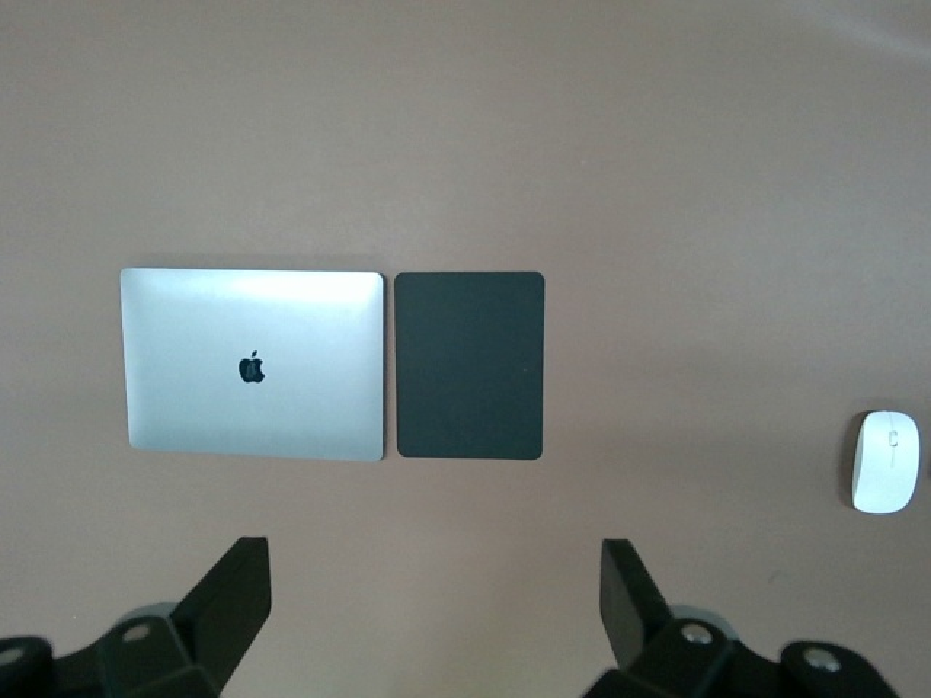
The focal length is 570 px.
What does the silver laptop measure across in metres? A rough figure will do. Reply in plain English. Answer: Measured across, the silver laptop comes to 0.21 meters.
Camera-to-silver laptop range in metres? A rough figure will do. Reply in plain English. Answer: The distance from the camera to the silver laptop is 0.63 meters.
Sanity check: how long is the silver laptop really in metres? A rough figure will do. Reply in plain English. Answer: The object referred to as the silver laptop is roughly 0.30 meters long.
